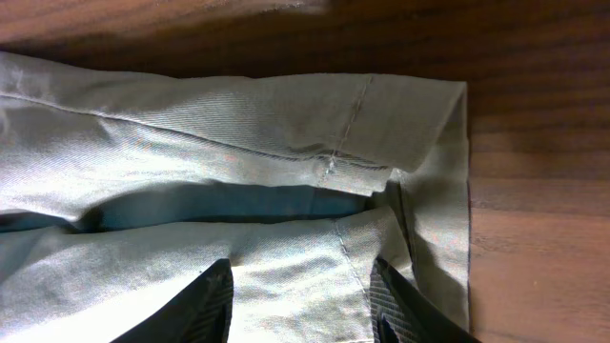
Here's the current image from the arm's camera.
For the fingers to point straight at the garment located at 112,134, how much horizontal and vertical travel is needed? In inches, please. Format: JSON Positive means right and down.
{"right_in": -2.0, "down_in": -1.8}

